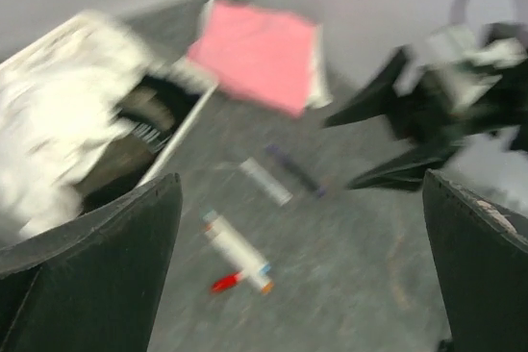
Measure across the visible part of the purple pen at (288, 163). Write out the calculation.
Actual size ≈ 11.6 cm
Edge pixels: (268, 145), (322, 195)
Apparent size = √((322 − 268)² + (195 − 145)²) = 74 px
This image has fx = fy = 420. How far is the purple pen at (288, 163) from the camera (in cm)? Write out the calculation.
Depth = focal length × actual size / apparent size = 420 × 11.6 / 74 = 65.8 cm
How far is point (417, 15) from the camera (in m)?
0.770
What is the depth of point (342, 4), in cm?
83.9
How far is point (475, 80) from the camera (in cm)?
37.9
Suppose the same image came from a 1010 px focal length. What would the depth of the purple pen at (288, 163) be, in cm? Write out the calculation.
Depth = focal length × actual size / apparent size = 1010 × 11.6 / 74 = 158.3 cm
